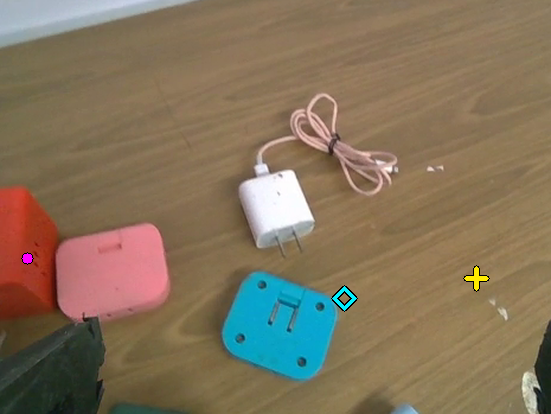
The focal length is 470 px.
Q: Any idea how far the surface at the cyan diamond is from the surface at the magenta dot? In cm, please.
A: approx 19.5 cm
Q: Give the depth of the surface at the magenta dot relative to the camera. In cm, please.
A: I'd estimate 27.1 cm.
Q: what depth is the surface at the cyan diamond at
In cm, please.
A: About 32.1 cm.
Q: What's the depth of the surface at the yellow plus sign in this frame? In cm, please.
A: The surface at the yellow plus sign sits about 33.2 cm away.
